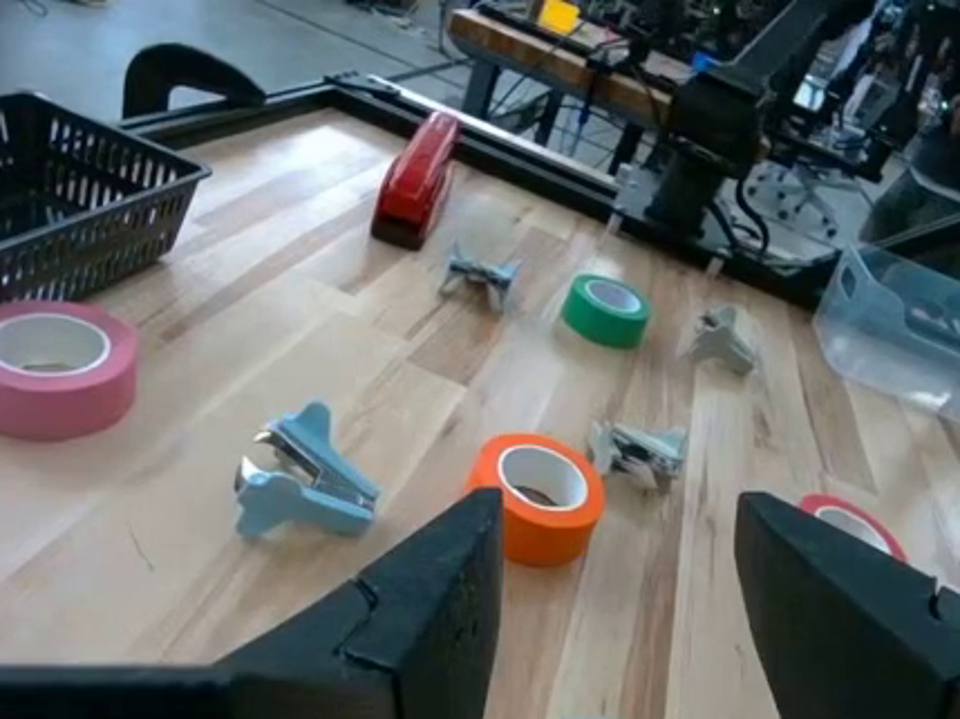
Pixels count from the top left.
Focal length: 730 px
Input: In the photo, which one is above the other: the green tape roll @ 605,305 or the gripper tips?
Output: the green tape roll @ 605,305
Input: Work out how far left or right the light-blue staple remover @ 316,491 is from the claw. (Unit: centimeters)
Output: 10.6 centimeters to the left
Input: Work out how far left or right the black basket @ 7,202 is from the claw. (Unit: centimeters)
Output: 31.8 centimeters to the left
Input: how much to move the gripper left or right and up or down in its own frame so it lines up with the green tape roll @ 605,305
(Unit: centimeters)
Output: 2.1 centimeters to the right, 5.1 centimeters down
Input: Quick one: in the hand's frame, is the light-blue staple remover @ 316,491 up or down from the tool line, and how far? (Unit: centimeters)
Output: 7.3 centimeters down
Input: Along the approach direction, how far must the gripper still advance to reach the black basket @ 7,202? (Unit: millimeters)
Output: 317 millimeters
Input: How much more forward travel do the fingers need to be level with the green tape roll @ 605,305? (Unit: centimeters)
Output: 40.9 centimeters
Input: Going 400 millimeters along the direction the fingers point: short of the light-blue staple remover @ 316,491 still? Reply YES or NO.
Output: NO
